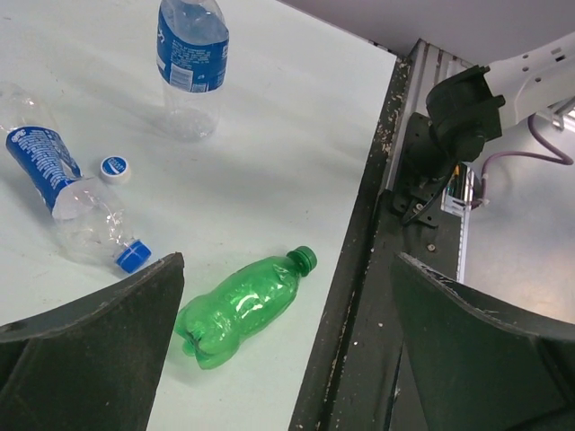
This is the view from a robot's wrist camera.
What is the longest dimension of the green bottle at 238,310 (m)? 0.162m.
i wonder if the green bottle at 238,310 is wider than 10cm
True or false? False.
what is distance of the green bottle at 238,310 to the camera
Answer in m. 0.309m.
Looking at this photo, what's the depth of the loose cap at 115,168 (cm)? 39.1cm.
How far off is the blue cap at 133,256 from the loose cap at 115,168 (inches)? 4.5in.
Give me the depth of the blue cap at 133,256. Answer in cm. 34.3cm.
